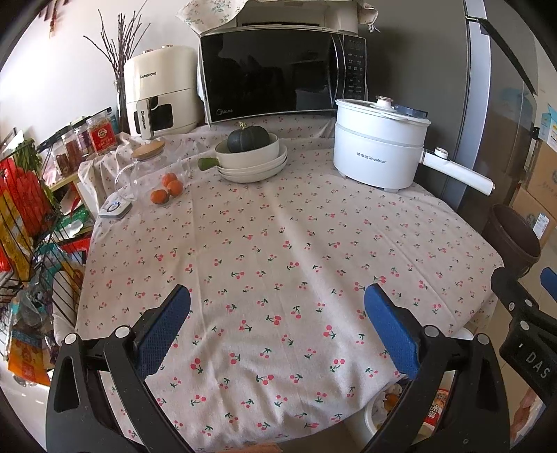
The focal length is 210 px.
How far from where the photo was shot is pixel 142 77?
0.404m

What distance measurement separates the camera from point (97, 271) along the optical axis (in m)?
0.286

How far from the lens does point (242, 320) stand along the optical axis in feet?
0.782

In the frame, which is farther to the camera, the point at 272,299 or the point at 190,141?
the point at 190,141

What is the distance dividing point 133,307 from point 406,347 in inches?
12.63

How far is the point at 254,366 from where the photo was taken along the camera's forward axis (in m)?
0.194

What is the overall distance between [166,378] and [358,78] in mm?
765

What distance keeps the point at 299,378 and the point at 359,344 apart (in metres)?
0.073

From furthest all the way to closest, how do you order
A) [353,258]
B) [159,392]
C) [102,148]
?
[102,148] → [353,258] → [159,392]

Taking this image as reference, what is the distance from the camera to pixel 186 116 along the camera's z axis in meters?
0.541

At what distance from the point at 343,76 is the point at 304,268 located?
0.533m

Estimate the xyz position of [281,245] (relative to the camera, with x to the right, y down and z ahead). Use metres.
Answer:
(0.006, 0.028, 0.335)

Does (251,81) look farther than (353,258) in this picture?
Yes

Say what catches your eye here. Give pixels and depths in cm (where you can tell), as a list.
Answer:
- white electric pot [379,143]: 37.5 cm
- wire rack [31,227]
- dark squash [248,140]: 45.4 cm
- white bin [376,414]
- air fryer [160,91]: 44.9 cm
- cherry-print tablecloth [278,244]: 33.8 cm

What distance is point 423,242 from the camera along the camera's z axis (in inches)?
12.33

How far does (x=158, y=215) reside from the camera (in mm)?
404

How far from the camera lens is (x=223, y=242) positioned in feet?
1.122

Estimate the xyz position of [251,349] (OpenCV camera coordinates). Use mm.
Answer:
(-30, 135, 210)
